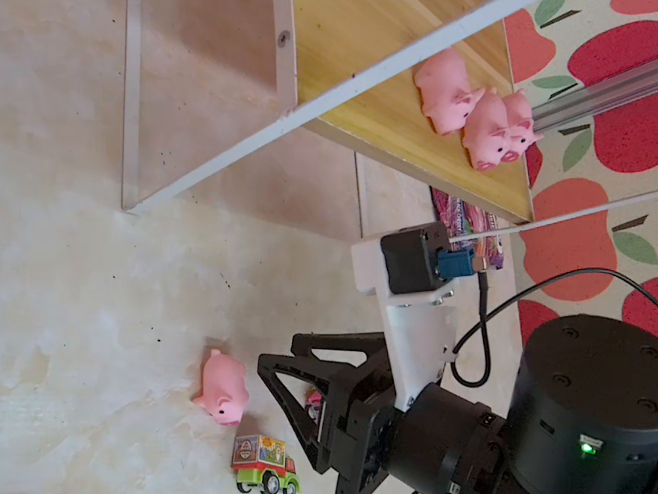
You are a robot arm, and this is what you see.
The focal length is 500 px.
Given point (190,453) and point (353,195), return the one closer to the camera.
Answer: Point (190,453).
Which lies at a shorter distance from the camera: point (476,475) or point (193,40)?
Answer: Point (476,475).
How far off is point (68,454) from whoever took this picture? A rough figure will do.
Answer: 267mm.
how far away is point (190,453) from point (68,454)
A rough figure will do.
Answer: 88mm.
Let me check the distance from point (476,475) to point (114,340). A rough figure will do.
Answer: 223mm.
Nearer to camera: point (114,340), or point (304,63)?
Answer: Point (304,63).
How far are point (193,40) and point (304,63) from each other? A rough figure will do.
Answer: 214mm.
